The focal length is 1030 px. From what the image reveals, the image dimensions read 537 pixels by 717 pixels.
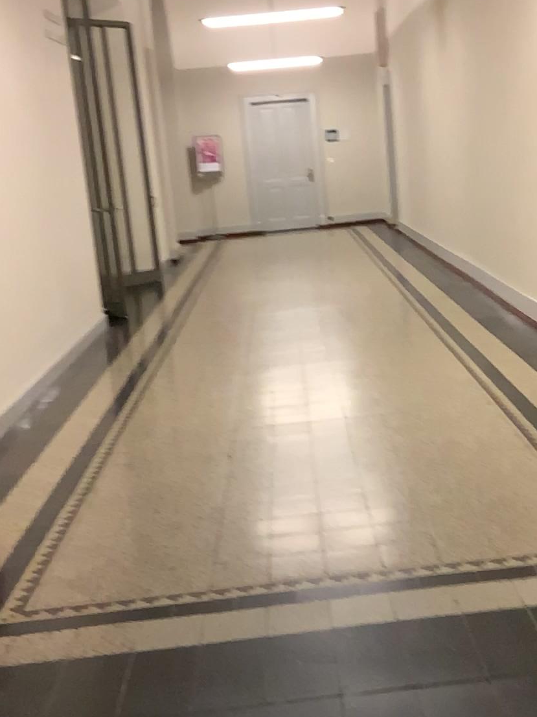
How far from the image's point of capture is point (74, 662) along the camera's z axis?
3170mm

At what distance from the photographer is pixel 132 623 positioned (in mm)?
3337

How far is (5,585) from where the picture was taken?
3739 mm

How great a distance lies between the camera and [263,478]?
4645mm

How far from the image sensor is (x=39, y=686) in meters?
3.07

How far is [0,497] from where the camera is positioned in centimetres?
468

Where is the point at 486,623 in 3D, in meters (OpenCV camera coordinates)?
(0.66, 0.80, 3.11)

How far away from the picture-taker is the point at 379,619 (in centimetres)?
321

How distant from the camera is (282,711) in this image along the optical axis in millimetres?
2770

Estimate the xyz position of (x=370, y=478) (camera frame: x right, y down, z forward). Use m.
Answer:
(0.44, 0.52, 4.49)

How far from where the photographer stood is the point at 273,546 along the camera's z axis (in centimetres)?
389
